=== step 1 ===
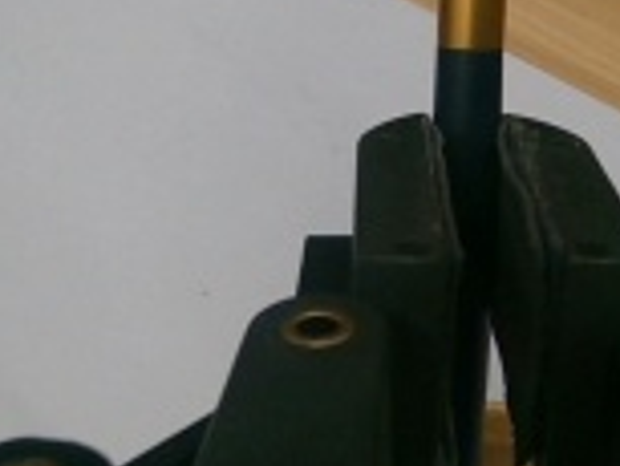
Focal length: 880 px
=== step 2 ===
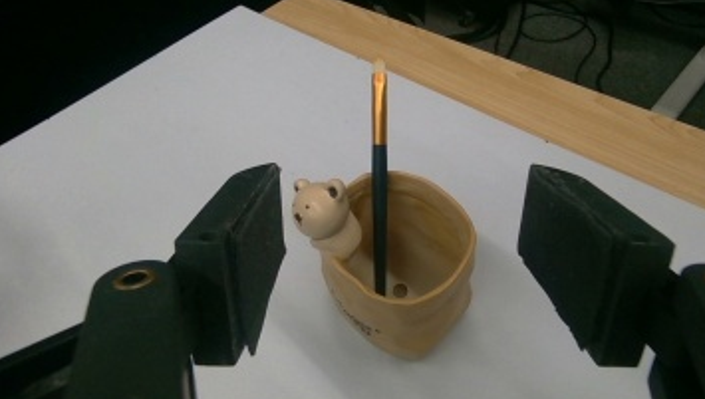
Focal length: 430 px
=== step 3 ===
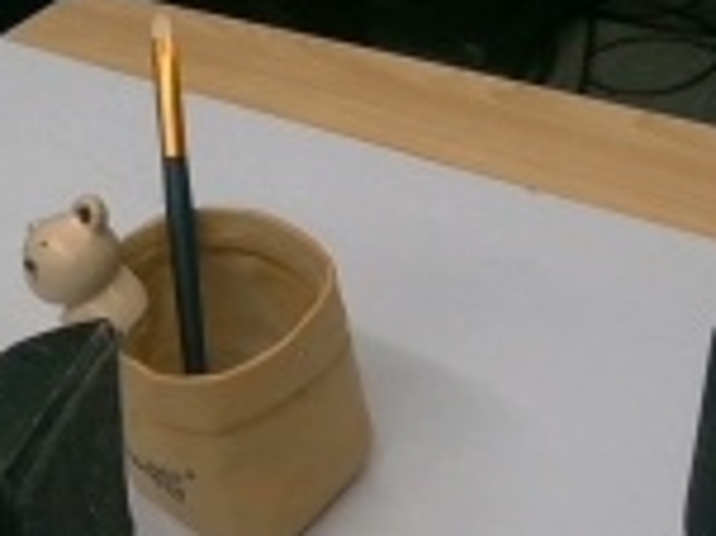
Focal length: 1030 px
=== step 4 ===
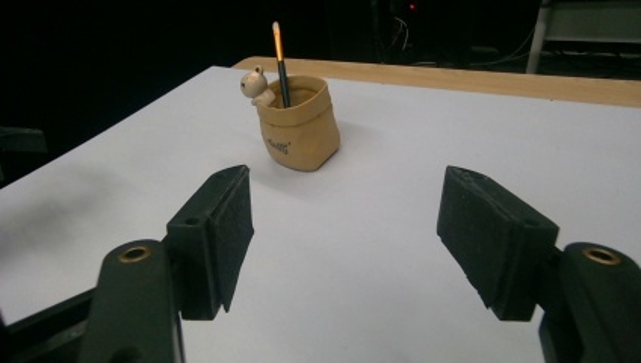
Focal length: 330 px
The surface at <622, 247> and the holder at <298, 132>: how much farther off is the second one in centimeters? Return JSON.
{"value_cm": 10.2}
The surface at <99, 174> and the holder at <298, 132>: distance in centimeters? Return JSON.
{"value_cm": 31.7}
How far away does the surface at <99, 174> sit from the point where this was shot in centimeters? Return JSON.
{"value_cm": 45.0}
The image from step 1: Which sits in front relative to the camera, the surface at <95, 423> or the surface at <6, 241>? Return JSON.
{"value": "surface at <95, 423>"}
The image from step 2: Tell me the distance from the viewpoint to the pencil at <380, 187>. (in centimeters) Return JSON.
{"value_cm": 21.7}
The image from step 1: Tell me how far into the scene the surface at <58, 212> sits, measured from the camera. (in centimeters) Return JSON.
{"value_cm": 31.5}
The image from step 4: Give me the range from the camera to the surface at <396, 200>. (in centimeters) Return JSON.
{"value_cm": 29.1}
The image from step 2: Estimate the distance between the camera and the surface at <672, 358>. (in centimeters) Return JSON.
{"value_cm": 6.5}
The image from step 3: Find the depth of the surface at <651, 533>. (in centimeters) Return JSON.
{"value_cm": 29.1}
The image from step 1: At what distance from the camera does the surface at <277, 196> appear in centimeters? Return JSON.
{"value_cm": 30.4}
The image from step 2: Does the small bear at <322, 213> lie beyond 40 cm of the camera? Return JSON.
{"value": false}
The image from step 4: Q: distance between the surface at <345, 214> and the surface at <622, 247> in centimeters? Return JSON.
{"value_cm": 19.2}
